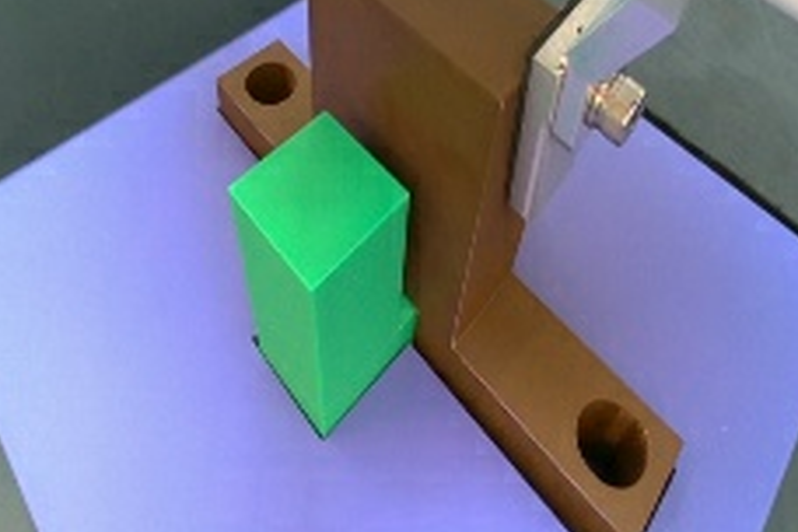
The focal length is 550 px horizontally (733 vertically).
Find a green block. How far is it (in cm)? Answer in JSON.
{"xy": [323, 225], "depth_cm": 12.3}
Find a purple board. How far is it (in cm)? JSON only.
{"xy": [180, 498], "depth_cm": 14.1}
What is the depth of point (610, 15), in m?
0.099
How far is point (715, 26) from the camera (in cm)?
29.3
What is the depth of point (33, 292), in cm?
16.8
